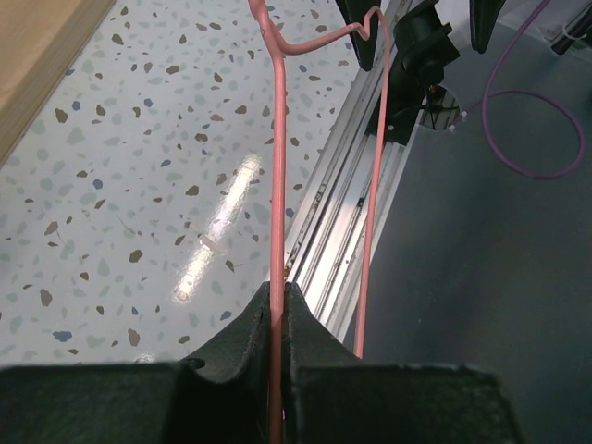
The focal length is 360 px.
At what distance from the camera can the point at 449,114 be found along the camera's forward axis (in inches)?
23.78

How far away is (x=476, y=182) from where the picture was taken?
0.577 metres

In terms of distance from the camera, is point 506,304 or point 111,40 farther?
point 111,40

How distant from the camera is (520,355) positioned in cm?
50.0

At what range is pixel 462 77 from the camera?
639mm

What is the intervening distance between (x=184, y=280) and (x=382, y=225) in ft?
0.947

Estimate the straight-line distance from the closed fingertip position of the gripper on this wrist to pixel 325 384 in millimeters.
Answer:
117

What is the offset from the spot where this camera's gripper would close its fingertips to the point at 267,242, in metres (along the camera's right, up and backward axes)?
(-0.039, 0.000, -0.356)

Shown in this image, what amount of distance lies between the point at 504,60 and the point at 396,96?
26.5cm

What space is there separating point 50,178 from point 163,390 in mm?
568

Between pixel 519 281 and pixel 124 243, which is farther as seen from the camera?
pixel 519 281

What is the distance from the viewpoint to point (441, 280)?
1.698 ft

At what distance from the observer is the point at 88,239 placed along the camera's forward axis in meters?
0.470

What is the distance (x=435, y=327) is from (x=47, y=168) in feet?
1.894

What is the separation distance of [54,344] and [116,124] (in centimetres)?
30.8

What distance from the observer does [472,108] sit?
2.033 ft

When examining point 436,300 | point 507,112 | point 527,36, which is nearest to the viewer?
point 436,300

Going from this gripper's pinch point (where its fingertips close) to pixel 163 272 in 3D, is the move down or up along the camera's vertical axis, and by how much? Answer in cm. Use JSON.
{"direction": "down", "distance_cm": 3.8}

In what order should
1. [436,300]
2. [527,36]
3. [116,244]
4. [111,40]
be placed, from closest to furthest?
[116,244], [436,300], [111,40], [527,36]

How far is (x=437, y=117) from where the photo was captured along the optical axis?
23.61 inches

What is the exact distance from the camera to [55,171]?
0.490m

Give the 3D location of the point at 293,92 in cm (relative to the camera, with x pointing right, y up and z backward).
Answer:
(-1.3, 21.5, -58.6)

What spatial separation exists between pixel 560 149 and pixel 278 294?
697 millimetres

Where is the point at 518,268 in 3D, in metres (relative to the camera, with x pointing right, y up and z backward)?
(0.328, -0.066, -0.541)

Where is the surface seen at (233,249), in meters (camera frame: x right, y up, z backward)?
(-0.093, -0.033, -0.494)

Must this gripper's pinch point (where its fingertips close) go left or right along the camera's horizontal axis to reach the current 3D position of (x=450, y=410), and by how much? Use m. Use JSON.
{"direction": "right", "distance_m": 0.021}

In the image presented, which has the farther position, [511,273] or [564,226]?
[564,226]
